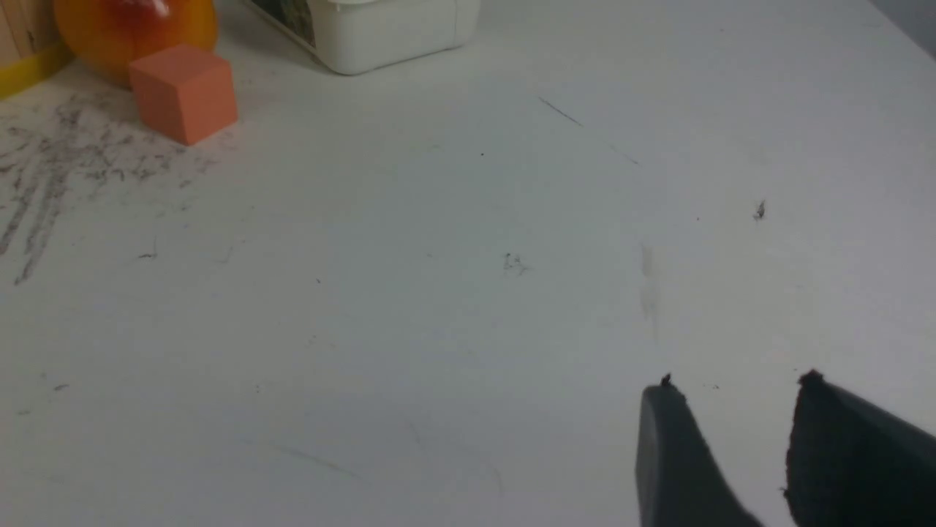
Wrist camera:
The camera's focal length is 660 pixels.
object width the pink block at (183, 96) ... 5.0 cm
